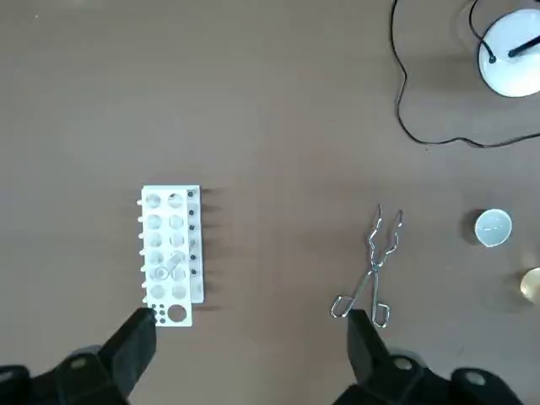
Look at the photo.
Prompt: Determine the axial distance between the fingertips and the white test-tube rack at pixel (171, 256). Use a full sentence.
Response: The gripper's remaining advance to be level with the white test-tube rack is 13.5 inches.

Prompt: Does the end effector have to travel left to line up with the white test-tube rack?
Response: Yes.

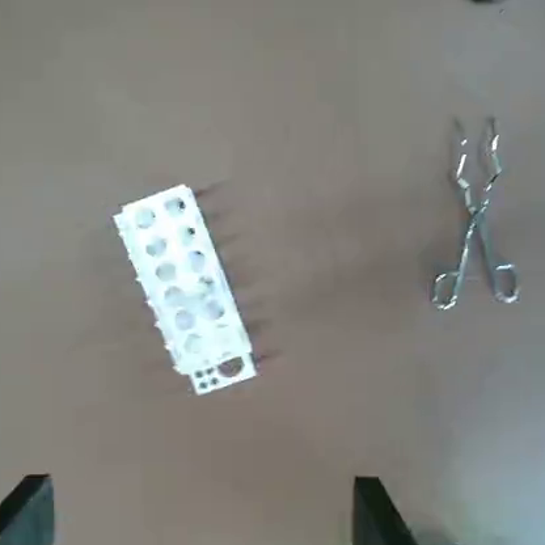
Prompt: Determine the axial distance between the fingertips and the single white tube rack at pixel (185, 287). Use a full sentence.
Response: The gripper's remaining advance to be level with the single white tube rack at pixel (185, 287) is 15.6 inches.

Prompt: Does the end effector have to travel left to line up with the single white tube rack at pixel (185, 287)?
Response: Yes.

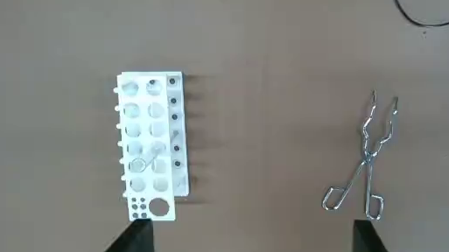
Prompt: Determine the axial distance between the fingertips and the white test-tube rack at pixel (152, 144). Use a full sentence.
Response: The gripper's remaining advance to be level with the white test-tube rack is 13.0 inches.

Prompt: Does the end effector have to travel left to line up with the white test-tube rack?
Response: Yes.

